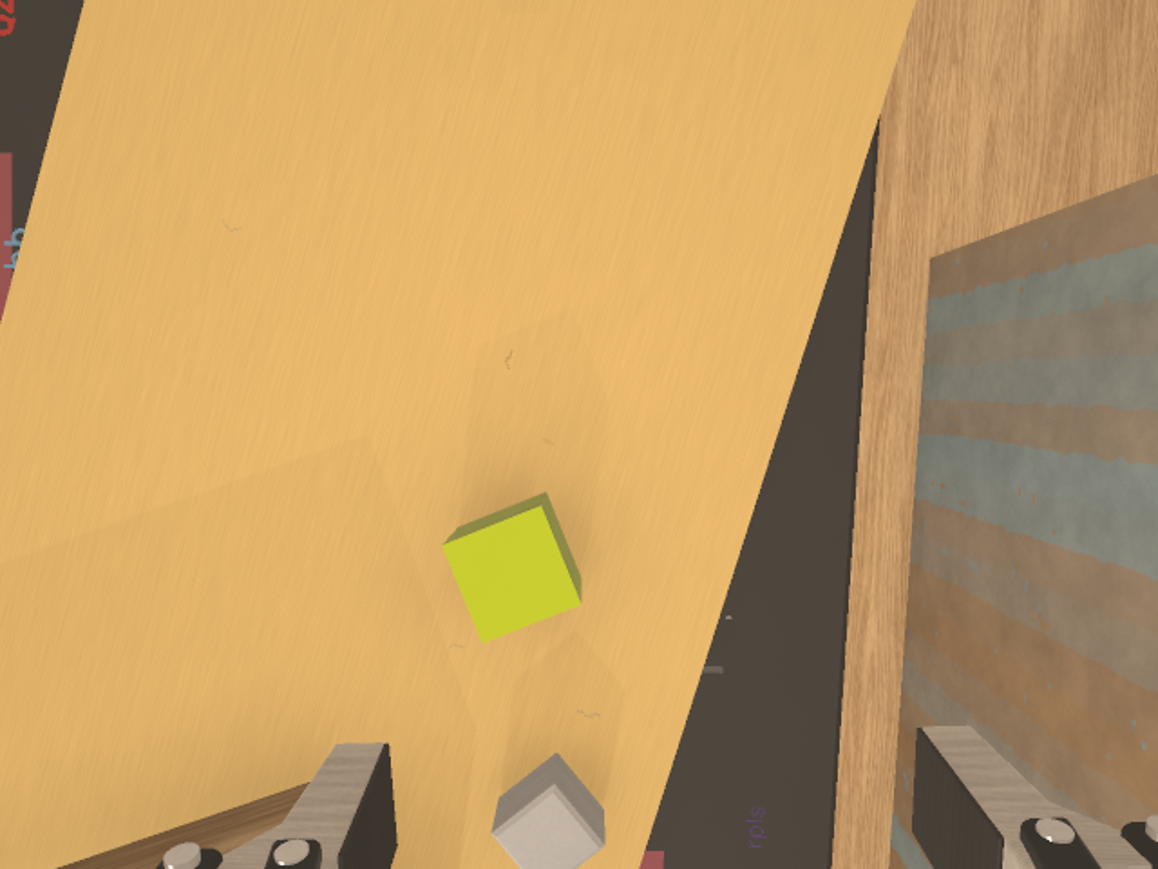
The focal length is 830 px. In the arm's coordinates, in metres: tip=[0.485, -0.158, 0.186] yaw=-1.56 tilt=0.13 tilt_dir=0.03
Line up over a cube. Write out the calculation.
Cube: pixel (514, 567)
Where the gripper would land: (627, 635)
Offset right in the image ≈ -0.029 m
Offset up in the image ≈ 0.026 m
Image right, in the arm's axes = (cos(yaw), sin(yaw)) = (cos(-1.56), sin(-1.56)) = (0.011, -1.000)
Image up, in the arm's axes = (-sin(yaw), cos(yaw)) = (1.000, 0.011)
Move = offset right × image right + offset up × image up = -0.029 × (0.011, -1.000) + 0.026 × (1.000, 0.011) = (0.026, 0.029) m
New position = tip + move = (0.485, -0.158) + (0.026, 0.029) = (0.511, -0.129) m
Distance to move = √(0.026² + 0.029²) = 0.039 m
Already lined up (within 0.02 m)? 0.039 ≥ 0.02, so no
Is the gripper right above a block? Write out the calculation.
Block: pixel (549, 819)
Where the gripper would land: (627, 635)
Offset right in the image ≈ -0.022 m
Offset up in the image ≈ -0.042 m
Image right, in the arm's axes = (cos(yaw), sin(yaw)) = (cos(-1.56), sin(-1.56)) = (0.011, -1.000)
Image up, in the arm's axes = (-sin(yaw), cos(yaw)) = (1.000, 0.011)
Move = offset right × image right + offset up × image up = -0.022 × (0.011, -1.000) + (-0.042) × (1.000, 0.011) = (-0.042, 0.022) m
New position = tip + move = (0.485, -0.158) + (-0.042, 0.022) = (0.443, -0.136) m
Distance to move = √((-0.042)² + 0.022²) = 0.047 m
Lined up (within 0.02 m)? 0.047 ≥ 0.02, so no
